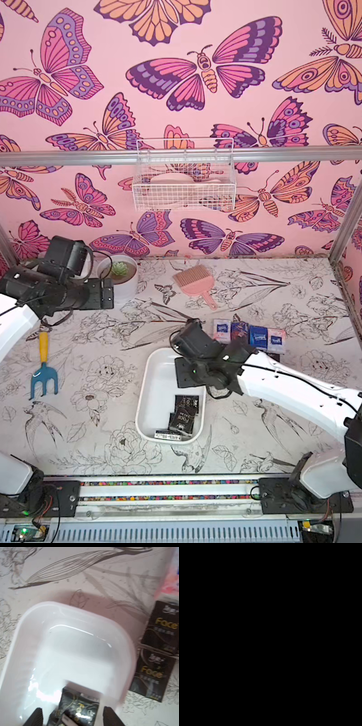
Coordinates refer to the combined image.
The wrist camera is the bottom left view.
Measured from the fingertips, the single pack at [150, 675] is 5.2 in away.
